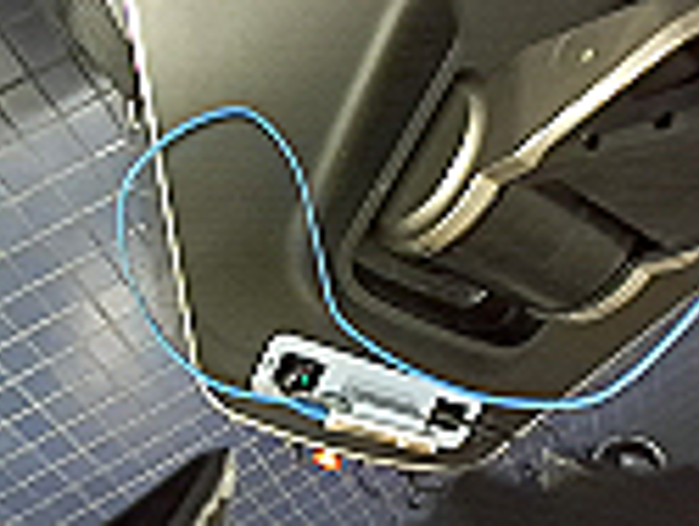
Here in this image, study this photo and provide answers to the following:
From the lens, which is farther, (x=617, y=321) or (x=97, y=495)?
(x=97, y=495)

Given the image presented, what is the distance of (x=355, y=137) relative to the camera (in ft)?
1.154

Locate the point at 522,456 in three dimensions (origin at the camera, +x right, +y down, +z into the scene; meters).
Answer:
(0.370, 0.416, 1.097)

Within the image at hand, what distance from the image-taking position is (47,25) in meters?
0.523

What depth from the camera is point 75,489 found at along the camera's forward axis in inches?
29.26

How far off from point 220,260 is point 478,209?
0.171 metres

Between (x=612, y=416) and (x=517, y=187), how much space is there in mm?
1046

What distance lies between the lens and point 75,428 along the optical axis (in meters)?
0.709

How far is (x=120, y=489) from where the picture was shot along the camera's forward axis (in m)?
0.771

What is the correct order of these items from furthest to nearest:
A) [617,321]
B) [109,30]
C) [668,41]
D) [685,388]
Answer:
[685,388] → [617,321] → [109,30] → [668,41]

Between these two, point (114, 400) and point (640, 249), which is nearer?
point (640, 249)

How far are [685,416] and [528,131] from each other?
1.252 m

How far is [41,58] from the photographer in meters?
0.533

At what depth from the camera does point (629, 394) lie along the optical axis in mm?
1135

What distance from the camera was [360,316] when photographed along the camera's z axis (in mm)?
390

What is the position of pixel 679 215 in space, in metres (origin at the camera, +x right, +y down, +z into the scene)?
(0.180, -0.026, 0.291)

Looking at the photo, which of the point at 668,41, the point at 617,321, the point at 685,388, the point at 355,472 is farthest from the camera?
the point at 685,388

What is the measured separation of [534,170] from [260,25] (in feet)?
0.616

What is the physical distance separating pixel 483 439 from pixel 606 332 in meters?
0.157

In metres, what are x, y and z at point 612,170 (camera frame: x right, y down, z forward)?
(0.132, -0.047, 0.267)

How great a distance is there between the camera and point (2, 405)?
0.658 meters

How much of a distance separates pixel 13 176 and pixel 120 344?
10.38 inches

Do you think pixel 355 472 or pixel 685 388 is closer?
pixel 355 472
